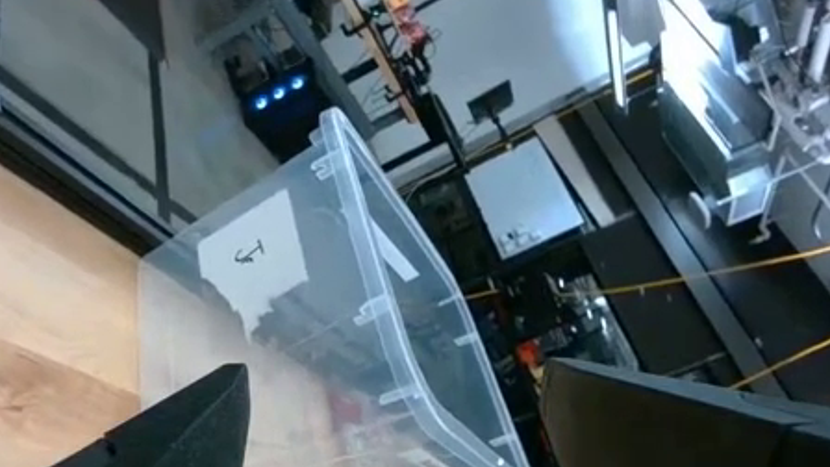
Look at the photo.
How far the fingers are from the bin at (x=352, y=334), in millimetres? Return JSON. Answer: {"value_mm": 168}
